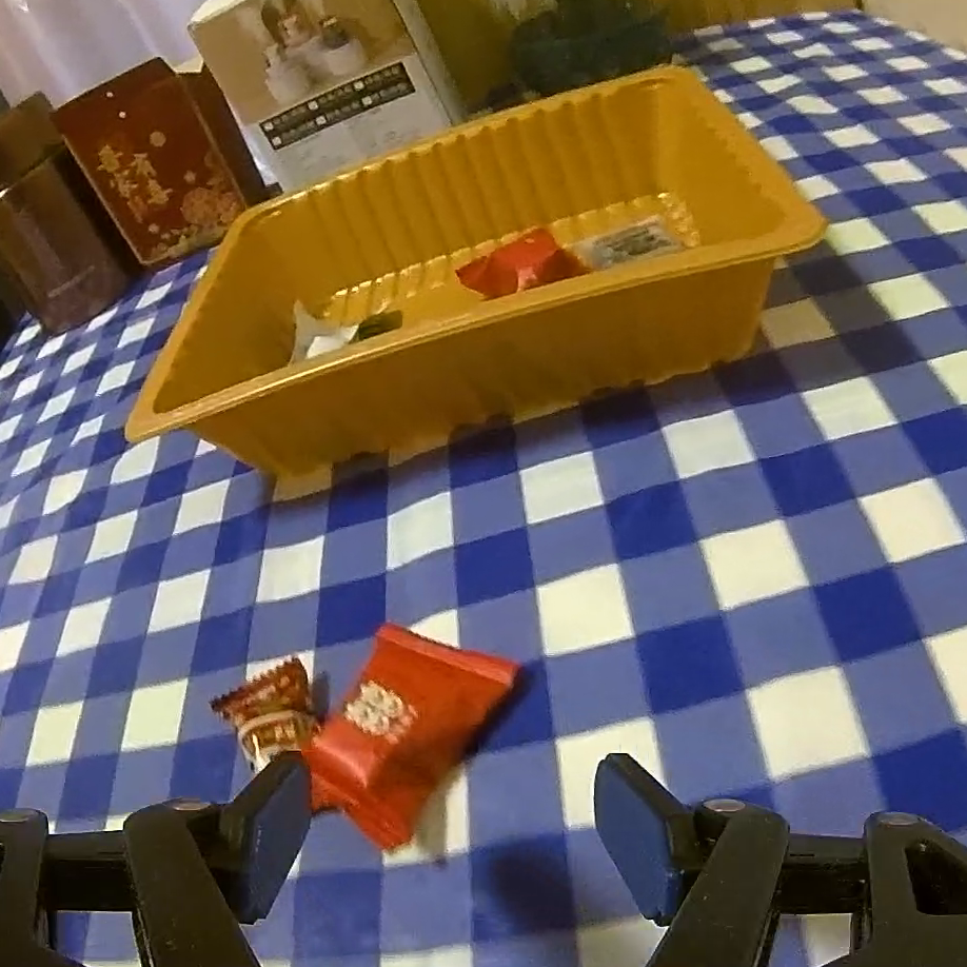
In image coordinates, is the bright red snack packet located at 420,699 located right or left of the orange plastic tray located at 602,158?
Left
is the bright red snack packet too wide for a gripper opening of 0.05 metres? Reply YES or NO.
NO
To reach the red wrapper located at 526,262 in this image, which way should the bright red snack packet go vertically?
Up
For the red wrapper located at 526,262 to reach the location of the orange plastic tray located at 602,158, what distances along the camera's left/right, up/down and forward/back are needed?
0.05 metres right, then 0.09 metres up, then 0.05 metres forward
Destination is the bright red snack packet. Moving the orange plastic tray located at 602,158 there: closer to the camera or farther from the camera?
Closer
